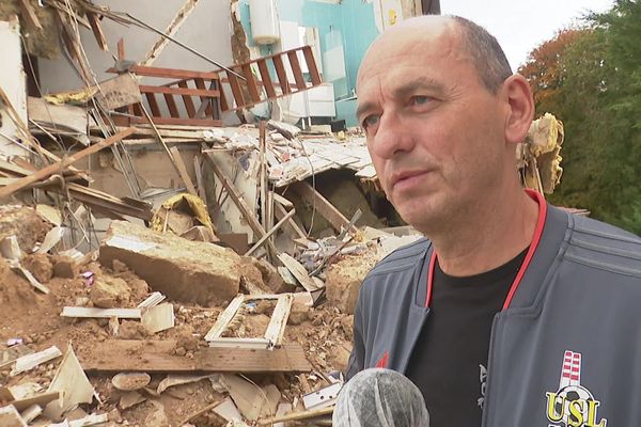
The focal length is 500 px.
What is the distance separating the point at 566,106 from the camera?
59.1 ft

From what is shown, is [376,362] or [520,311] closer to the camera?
[520,311]

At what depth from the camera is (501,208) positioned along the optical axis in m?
1.27

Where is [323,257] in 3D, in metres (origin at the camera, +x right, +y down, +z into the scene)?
(0.04, 0.70, 7.88)

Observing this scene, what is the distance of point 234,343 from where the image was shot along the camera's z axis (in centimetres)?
429

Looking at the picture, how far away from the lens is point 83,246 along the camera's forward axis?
7730 millimetres

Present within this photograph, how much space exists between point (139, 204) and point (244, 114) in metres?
6.83

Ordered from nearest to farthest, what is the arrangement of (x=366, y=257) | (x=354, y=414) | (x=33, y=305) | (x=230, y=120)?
(x=354, y=414) → (x=33, y=305) → (x=366, y=257) → (x=230, y=120)

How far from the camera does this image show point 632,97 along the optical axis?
14164mm

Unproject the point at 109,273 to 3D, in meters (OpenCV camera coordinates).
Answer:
(-2.22, 0.64, 5.28)

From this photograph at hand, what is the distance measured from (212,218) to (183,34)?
21.2ft

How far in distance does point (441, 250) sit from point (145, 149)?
9.47 m

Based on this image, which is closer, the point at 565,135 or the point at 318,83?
the point at 318,83

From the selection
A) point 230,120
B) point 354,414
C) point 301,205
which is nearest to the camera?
point 354,414

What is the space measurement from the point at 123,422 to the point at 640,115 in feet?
50.0

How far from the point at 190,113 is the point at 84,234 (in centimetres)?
545

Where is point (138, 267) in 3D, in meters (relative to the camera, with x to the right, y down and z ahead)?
(-1.95, 0.58, 5.37)

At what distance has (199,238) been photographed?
7508mm

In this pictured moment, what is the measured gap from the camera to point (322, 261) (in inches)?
305

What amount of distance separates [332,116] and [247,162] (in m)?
8.21

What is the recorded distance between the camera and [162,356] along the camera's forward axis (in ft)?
13.8

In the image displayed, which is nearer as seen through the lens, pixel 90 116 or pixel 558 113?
pixel 90 116

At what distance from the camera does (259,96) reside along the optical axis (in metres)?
12.1
